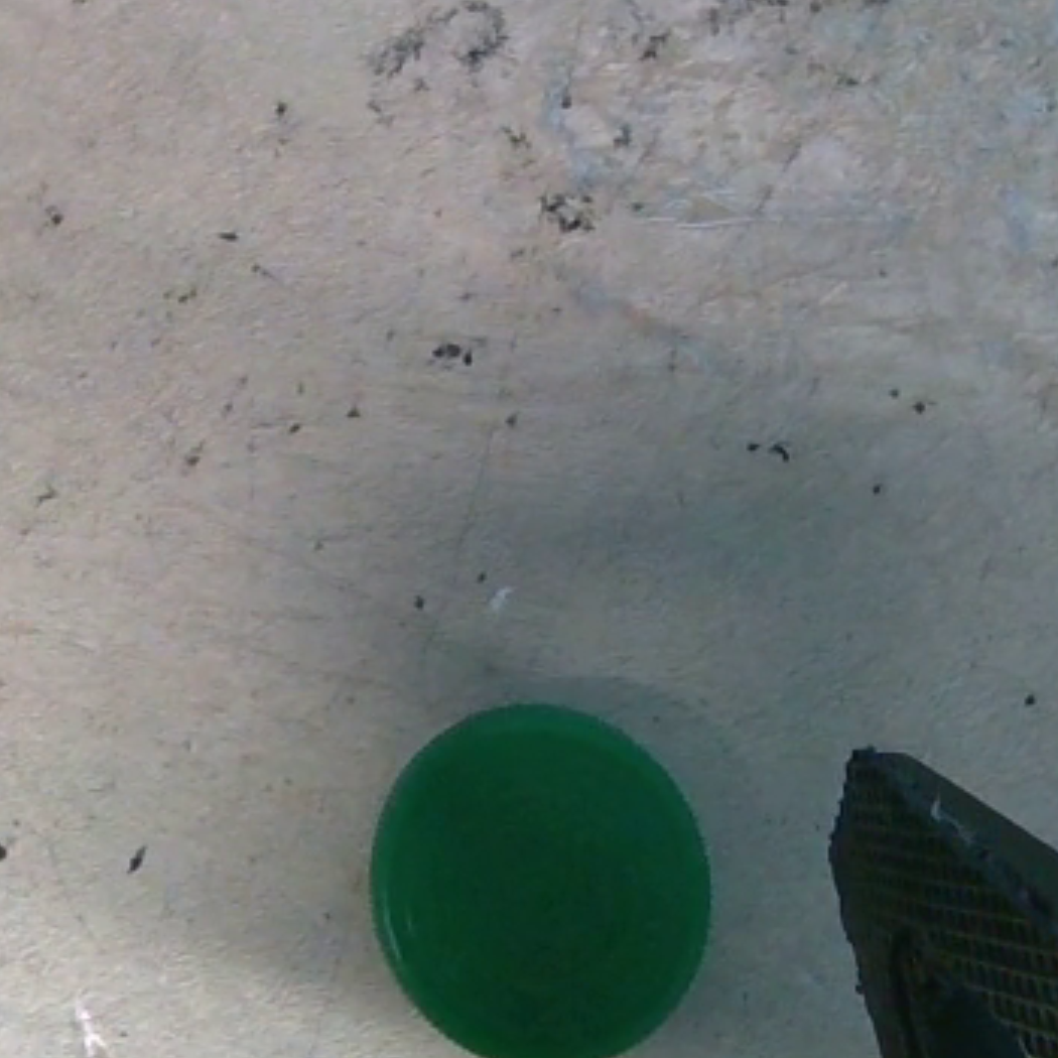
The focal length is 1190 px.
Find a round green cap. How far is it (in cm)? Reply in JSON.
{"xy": [545, 890], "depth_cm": 13.2}
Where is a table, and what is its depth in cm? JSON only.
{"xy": [315, 155], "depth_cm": 17.2}
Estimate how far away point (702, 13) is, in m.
0.17
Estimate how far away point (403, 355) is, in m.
0.16
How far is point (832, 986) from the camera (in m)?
0.14
